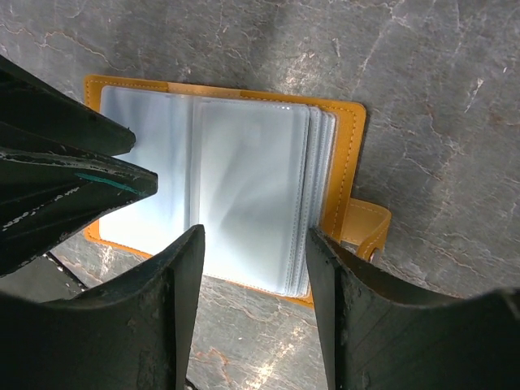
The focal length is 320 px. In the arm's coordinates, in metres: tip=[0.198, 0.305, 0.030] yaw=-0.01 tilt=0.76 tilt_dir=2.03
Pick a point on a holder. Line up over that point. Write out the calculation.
Holder: at (244, 171)
Spot straight below the gripper: (262, 226)
Offset right in the image ≈ -0.009 m
Offset up in the image ≈ 0.028 m
Image right, in the arm's axes = (cos(yaw), sin(yaw)) = (cos(-0.01), sin(-0.01)) = (1.000, -0.010)
Image up, in the arm's axes = (-sin(yaw), cos(yaw)) = (0.010, 1.000)
Move = offset right × image right + offset up × image up = -0.009 × (1.000, -0.010) + 0.028 × (0.010, 1.000) = (-0.009, 0.028) m
New position = tip + move = (0.198, 0.305) + (-0.009, 0.028) = (0.189, 0.333) m
Length of the move = √((-0.009)² + 0.028²) = 0.029 m
Already lined up (within 0.02 m)? 0.029 ≥ 0.02, so no
